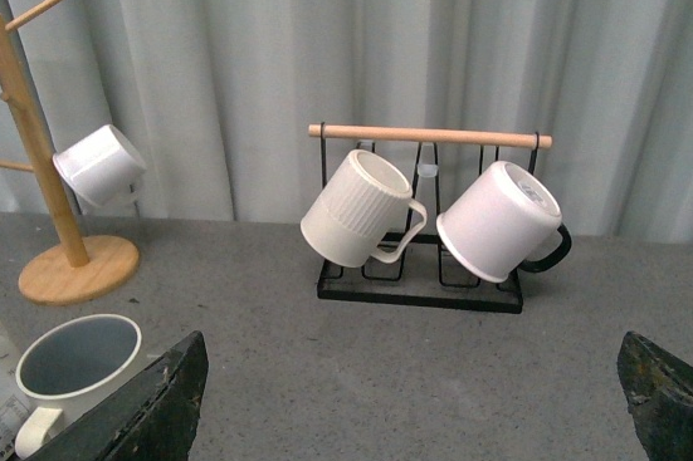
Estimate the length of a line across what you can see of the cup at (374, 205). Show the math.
Real size ≈ 11.4 cm
Opposite edges: (335, 261), (399, 171)
Apparent size = √((399 - 335)² + (261 - 171)²) = 110 px
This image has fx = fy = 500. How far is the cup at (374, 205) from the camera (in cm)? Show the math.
Depth = focal length × real size / apparent size = 500 × 11.4 / 110 = 51.8 cm
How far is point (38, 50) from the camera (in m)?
0.583
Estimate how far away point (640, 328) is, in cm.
51.8
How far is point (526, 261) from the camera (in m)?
0.523
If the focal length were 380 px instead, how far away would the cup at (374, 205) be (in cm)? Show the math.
Depth = focal length × real size / apparent size = 380 × 11.4 / 110 = 39.4 cm
